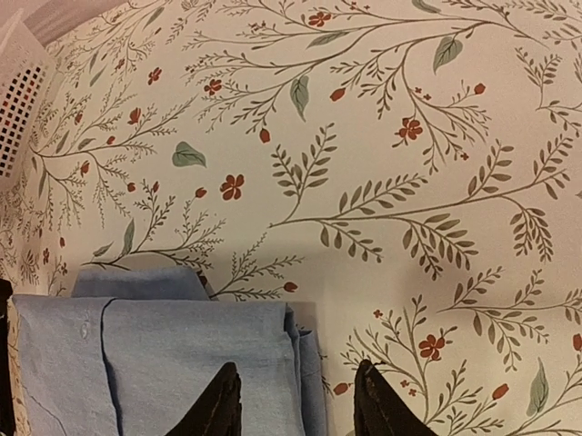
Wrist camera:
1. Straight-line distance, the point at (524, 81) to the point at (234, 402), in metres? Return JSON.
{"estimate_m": 0.214}
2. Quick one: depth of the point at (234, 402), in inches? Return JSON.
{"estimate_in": 3.3}
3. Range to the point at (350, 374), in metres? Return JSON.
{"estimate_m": 0.143}
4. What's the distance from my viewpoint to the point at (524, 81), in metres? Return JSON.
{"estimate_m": 0.135}
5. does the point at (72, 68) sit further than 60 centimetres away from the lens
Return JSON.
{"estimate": false}
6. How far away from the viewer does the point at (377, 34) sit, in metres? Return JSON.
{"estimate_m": 0.170}
